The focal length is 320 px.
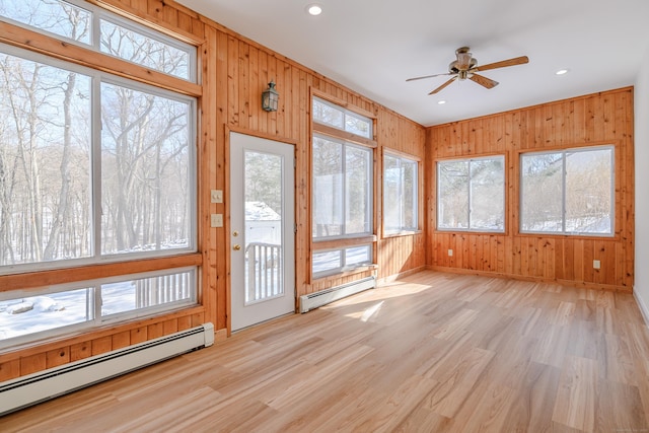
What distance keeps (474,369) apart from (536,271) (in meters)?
3.99

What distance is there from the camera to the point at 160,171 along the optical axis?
2787 millimetres

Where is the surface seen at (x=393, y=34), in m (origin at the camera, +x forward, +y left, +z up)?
(3.33, -0.72, 1.87)

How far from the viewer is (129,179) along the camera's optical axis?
8.54 feet

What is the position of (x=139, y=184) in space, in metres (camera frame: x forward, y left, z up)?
(2.66, 1.53, 0.27)

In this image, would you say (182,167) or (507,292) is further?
(507,292)

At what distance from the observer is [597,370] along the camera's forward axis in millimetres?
2502

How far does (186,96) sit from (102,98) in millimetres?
677

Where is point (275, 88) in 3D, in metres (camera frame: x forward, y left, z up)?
(3.69, 0.56, 1.46)

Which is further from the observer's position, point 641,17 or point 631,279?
point 631,279

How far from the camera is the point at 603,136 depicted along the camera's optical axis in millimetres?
4996

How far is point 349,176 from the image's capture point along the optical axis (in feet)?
16.1

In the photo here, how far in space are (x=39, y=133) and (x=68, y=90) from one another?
0.37 meters

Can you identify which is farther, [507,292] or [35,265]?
[507,292]

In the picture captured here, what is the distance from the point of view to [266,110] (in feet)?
11.6

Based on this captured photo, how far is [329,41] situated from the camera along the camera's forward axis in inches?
135

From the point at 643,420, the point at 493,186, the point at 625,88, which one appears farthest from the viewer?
the point at 493,186

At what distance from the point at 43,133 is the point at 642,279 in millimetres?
6344

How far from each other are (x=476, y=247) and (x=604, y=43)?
3.72 m

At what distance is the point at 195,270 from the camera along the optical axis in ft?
9.89

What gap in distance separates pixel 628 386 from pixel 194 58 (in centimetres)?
434

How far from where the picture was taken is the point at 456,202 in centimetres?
658

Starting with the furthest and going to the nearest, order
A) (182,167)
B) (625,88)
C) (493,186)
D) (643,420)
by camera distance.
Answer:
(493,186) > (625,88) > (182,167) > (643,420)
